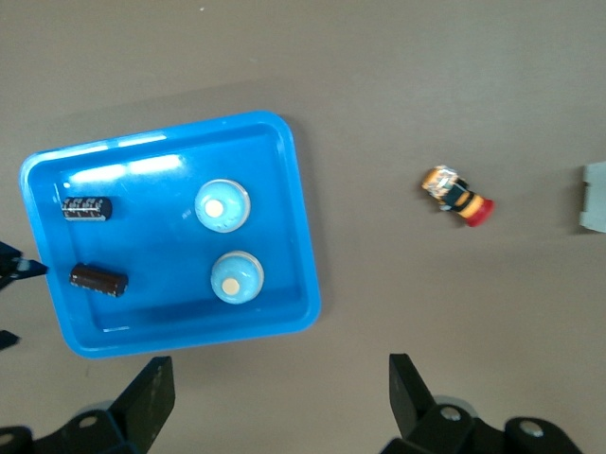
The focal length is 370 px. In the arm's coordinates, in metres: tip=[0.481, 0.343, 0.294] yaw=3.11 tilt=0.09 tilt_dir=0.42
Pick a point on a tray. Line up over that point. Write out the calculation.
Tray: pixel (152, 172)
Spot straight below the gripper: (311, 244)
Error right in the picture ≈ -0.196 m
Error up in the picture ≈ 0.085 m
Picture right, in the arm's axes = (cos(yaw), sin(yaw)) = (cos(3.11), sin(3.11)) = (-1.000, 0.032)
Picture up, in the arm's axes = (-sin(yaw), cos(yaw)) = (-0.032, -1.000)
Move = error right × picture right + error up × picture up = -0.196 × (-1.000, 0.032) + 0.085 × (-0.032, -1.000) = (0.193, -0.091) m
New position = tip + move = (0.481, 0.343) + (0.193, -0.091) = (0.674, 0.252) m
Length of the move = √(0.193² + (-0.091)²) = 0.213 m
Lined up already (within 0.02 m)? 0.213 ≥ 0.02, so no
